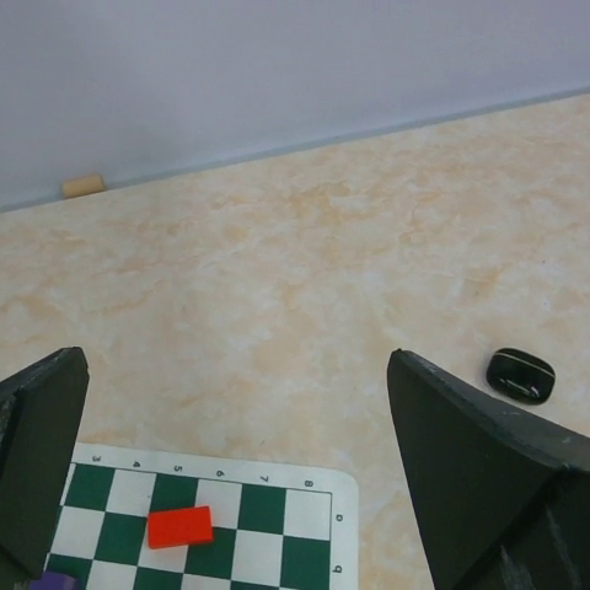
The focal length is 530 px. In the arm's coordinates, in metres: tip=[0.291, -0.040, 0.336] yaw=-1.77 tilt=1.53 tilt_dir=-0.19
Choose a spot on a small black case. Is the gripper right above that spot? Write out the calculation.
Small black case: at (521, 377)
Spot straight below the gripper: (274, 578)
Gap right in the picture: about 0.221 m
Gap up in the picture: about 0.148 m
Picture right, in the arm's axes = (cos(yaw), sin(yaw)) = (cos(-1.77), sin(-1.77)) = (-0.198, -0.980)
Picture up, in the arm's axes = (-sin(yaw), cos(yaw)) = (0.980, -0.198)
Move = gap right * picture right + gap up * picture up = 0.221 * (-0.198, -0.980) + 0.148 * (0.980, -0.198) = (0.101, -0.246) m
Target = tip + move = (0.291, -0.040) + (0.101, -0.246) = (0.392, -0.286) m
Length of the move = sqrt(0.101^2 + (-0.246)^2) = 0.266 m
Lined up (within 0.02 m)? 0.266 >= 0.02, so no
